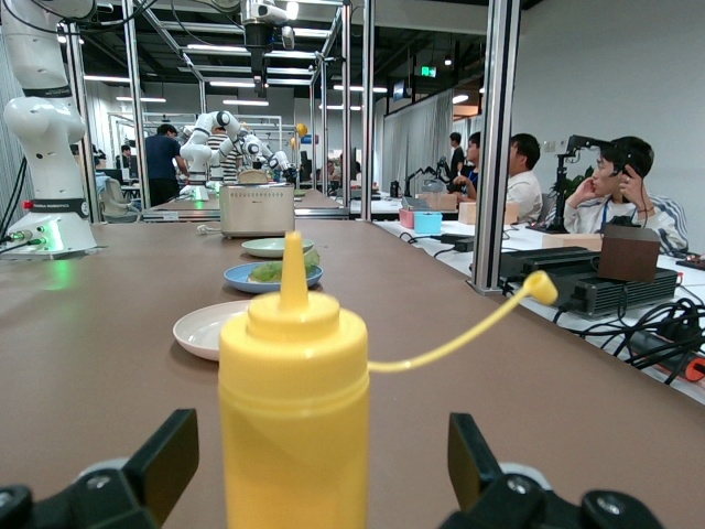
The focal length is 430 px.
What's the straight distance from the surface at 630,162 over to the surface at 412,240 in millimetres? Roughly is fine.
=> I get 960 millimeters.
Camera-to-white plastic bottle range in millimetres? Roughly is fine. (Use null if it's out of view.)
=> null
Along the viewing direction, how far away is the surface at 121,408 in millimetres? Roughly is fine.
=> Somewhere near 413 millimeters.
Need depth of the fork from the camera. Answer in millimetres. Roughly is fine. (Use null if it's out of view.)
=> null
